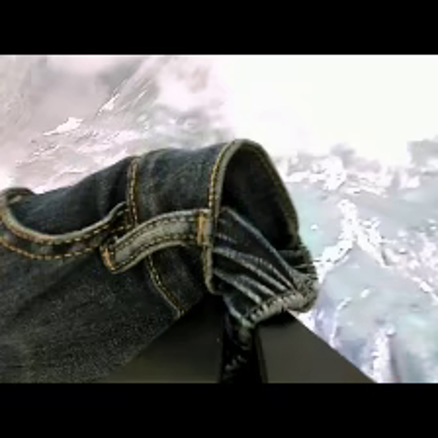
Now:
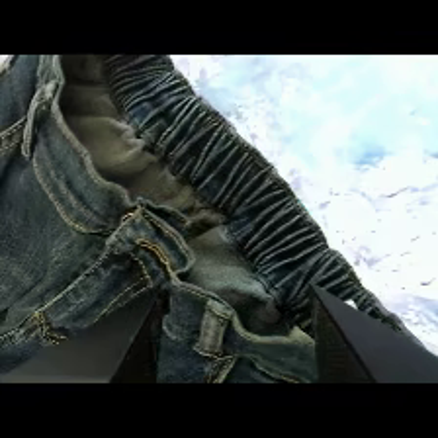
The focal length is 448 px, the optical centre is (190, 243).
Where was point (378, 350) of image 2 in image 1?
on the gripper
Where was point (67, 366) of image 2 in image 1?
on the gripper
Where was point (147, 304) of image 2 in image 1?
on the gripper
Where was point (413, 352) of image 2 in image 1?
on the gripper
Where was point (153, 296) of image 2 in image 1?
on the gripper
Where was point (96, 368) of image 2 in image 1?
on the gripper
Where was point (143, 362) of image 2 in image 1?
on the gripper
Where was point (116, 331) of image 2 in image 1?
on the gripper
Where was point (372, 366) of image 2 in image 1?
on the gripper
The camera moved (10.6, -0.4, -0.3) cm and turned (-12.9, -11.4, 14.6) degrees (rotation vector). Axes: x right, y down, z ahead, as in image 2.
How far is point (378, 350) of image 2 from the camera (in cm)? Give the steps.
Match in image 1: it moves with the camera, so can't triangulate
Depth: about 11.2 cm
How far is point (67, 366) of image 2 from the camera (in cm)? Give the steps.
Match in image 1: it moves with the camera, so can't triangulate
Depth: about 10.4 cm
